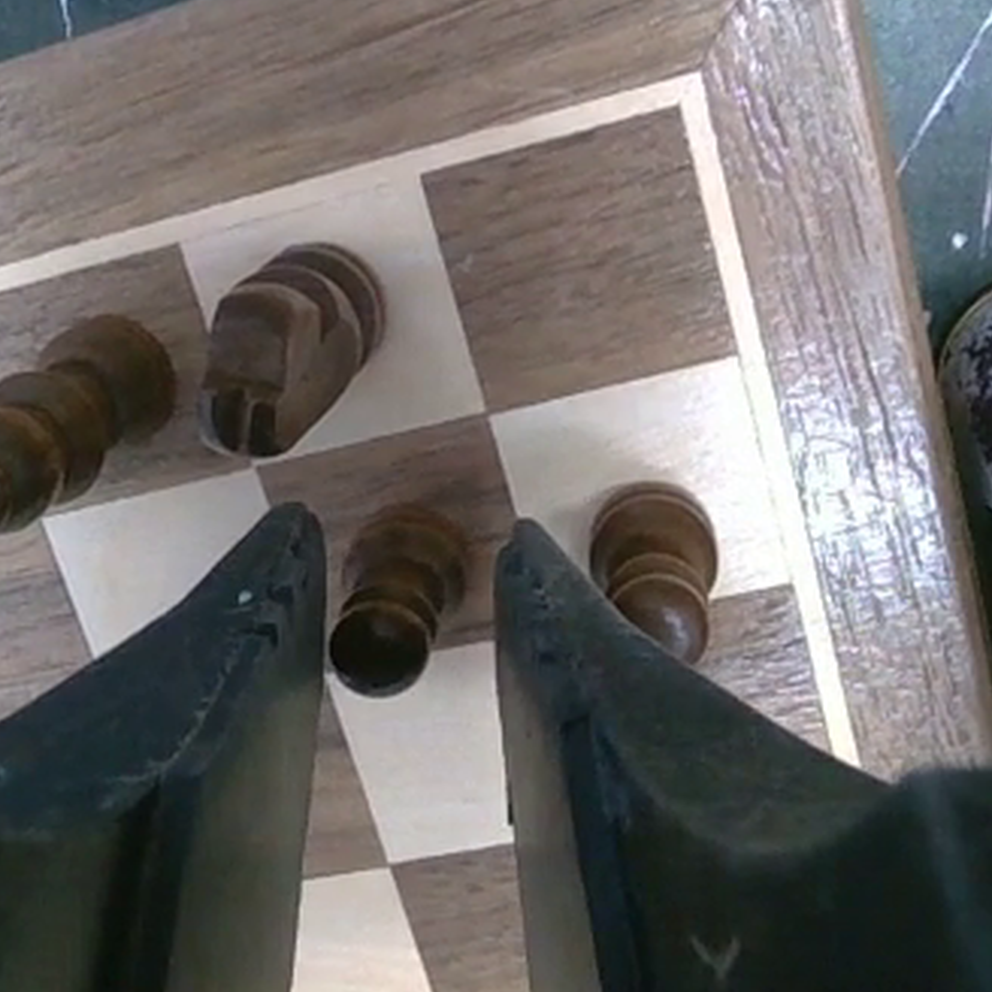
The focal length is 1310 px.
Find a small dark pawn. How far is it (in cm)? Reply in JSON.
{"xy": [406, 554], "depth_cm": 15.7}
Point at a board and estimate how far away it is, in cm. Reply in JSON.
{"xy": [539, 101], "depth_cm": 14.9}
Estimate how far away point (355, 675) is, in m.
0.147
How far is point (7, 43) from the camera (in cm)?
18.0
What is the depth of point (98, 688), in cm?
9.2
